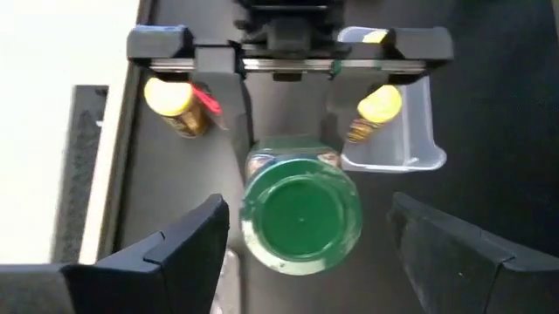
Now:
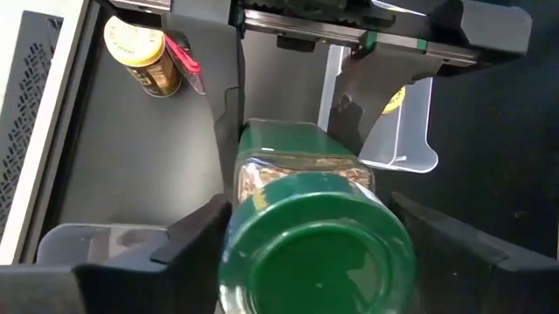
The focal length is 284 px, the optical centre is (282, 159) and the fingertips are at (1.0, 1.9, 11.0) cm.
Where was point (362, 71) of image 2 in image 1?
[334, 89]
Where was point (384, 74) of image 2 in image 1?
[349, 88]
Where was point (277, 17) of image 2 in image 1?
[269, 60]
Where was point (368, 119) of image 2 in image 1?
[343, 123]
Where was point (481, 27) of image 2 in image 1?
[413, 45]
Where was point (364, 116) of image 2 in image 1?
[340, 121]
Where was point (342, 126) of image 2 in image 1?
[327, 131]
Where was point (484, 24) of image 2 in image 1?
[415, 43]
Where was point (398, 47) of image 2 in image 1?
[359, 68]
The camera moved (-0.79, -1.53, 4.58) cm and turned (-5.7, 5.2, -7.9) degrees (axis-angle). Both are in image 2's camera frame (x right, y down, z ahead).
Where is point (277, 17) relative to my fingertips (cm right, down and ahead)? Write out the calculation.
In image 1: (269, 60)
Lens distortion: small, but the point shifts too little to triangulate reliably
Depth by eye ≈ 12.2 cm
Right of the camera = (x - centre x) × depth / focal length = (277 - 282) × 12.2 / 284 = -0.2 cm
Down from the camera = (y - centre y) × depth / focal length = (17 - 159) × 12.2 / 284 = -6.1 cm
Offset = (right, down, depth) - fingertips = (-0.2, -6.1, 12.2) - (1.0, 1.9, 11.0) = (-1.2, -8.0, 1.2) cm
Between the fingers? no
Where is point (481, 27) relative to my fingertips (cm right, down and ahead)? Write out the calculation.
In image 1: (413, 45)
Lens distortion: small
Without the rotation = (413, 45) rotated by (5.7, -5.2, 7.9) degrees = (404, 34)
Shift in x = 404 - 481 = -77 px
Pixels from centre = 404 - 282 = 122 px
Depth = (focal length × move right - pixels from centre × move ahead) / shift = (284 × (-0.79) - 122 × 4.58) / (-77) = (-224.36 - 558.76) / (-77) = -783.12 / (-77) = 10.2 cm
Right of the camera ≈ 7.3 cm
Down from the camera ≈ -4.8 cm
Offset = (right, down, depth) - fingertips = (7.3, -4.8, 10.2) - (1.0, 1.9, 11.0) = (6.3, -6.7, -0.8) cm
Between the fingers? no
